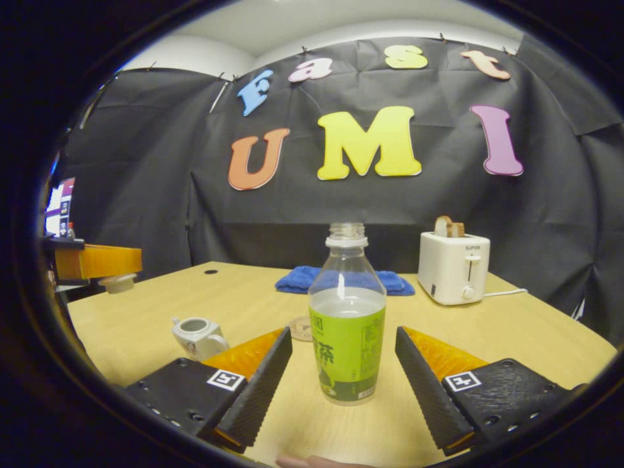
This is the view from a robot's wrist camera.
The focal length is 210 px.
> Depth estimate for point (359, 163), please.
66.7 cm
> I want to know how far point (489, 244) is from point (428, 267).
17.2 cm
> Is distance camera to point (428, 267) smaller than 100 cm? True or false?
true
> From this vantage point, how far off is point (489, 244)?
31.8 cm
